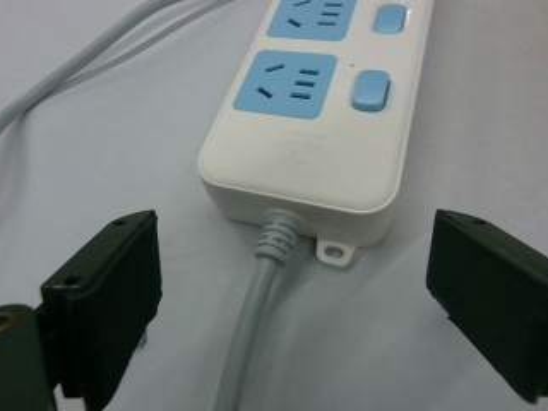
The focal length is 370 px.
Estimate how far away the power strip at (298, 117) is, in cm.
13.7
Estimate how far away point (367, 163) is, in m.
0.121
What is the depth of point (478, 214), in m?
0.139
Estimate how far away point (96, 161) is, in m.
0.182
